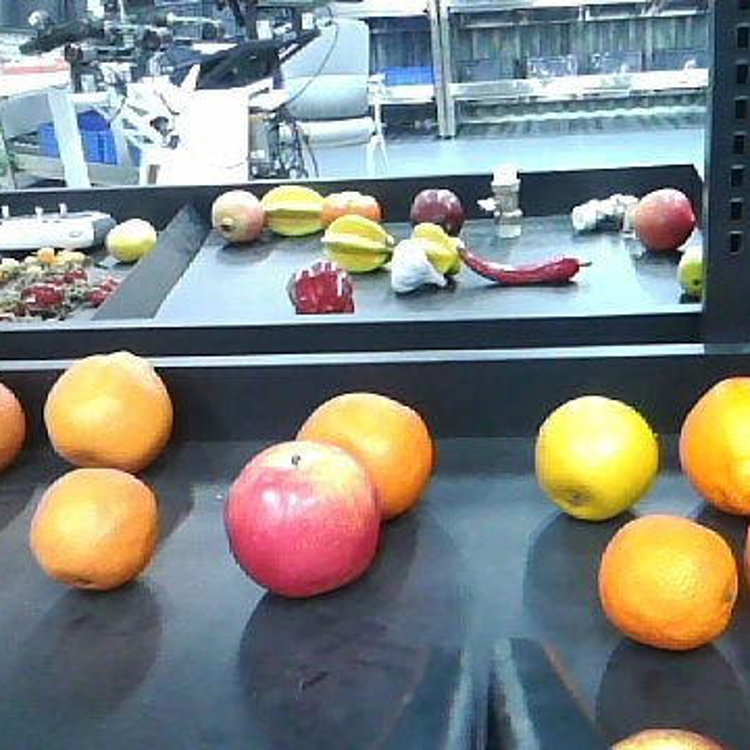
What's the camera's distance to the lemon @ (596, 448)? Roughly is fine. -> Somewhere near 27in.
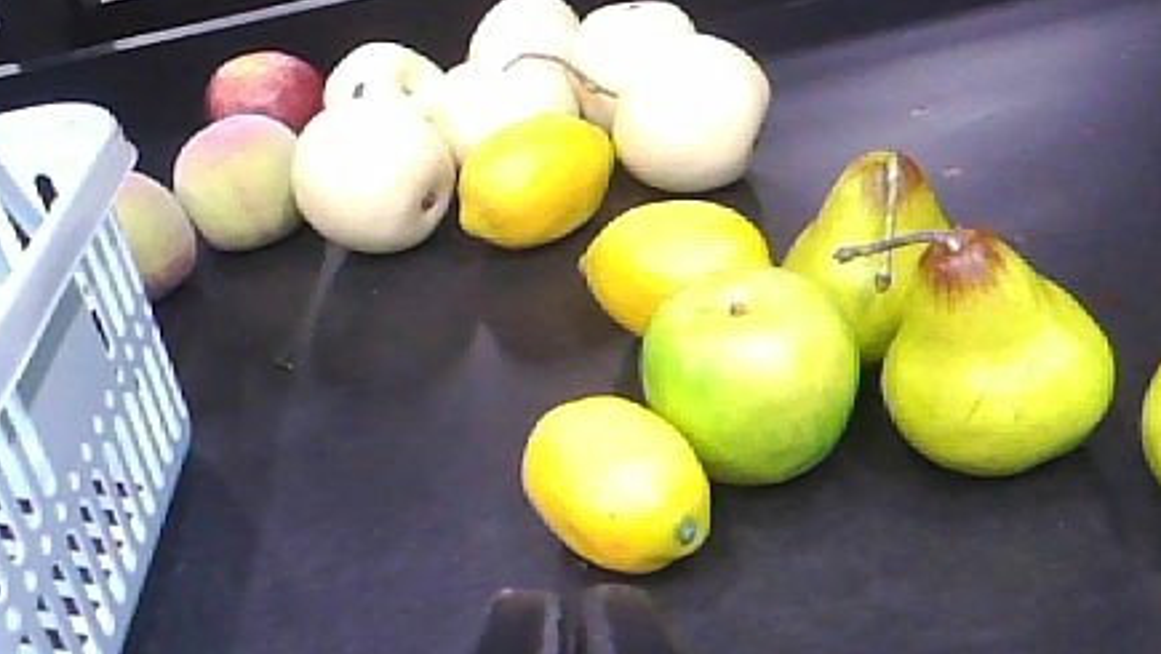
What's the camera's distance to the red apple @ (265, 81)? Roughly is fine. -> Somewhere near 32in.
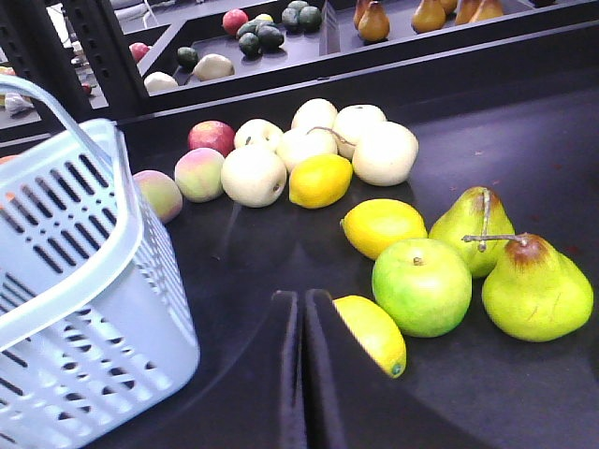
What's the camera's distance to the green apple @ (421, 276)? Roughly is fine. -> Somewhere near 14in.
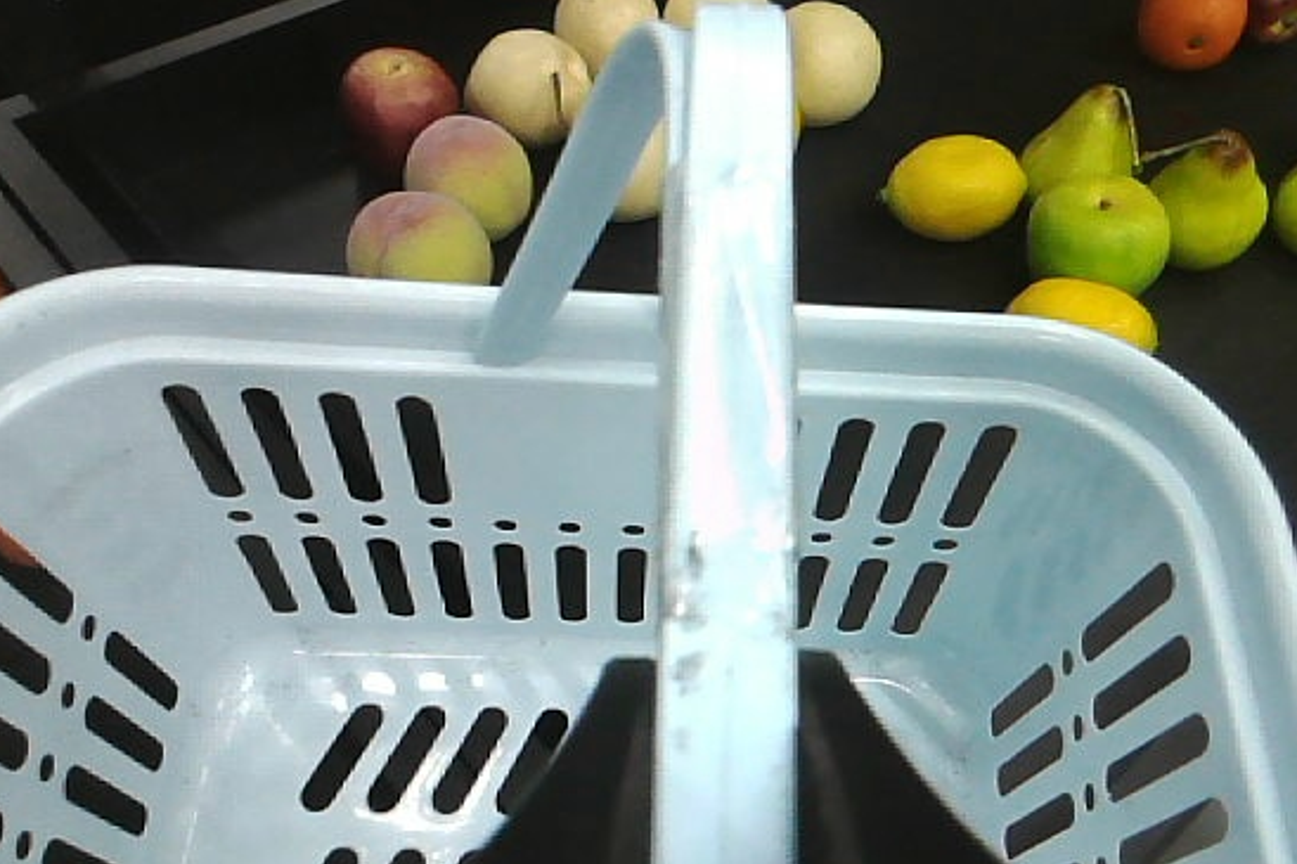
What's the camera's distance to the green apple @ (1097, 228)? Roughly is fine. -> Somewhere near 26in.
